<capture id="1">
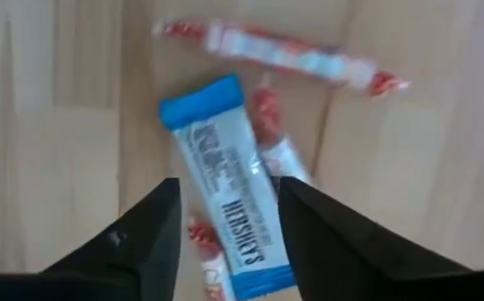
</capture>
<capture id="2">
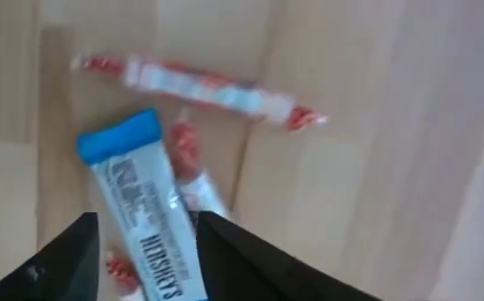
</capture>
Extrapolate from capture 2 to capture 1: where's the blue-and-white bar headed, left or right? right
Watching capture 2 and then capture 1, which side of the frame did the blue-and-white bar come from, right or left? left
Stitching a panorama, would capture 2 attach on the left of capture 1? no
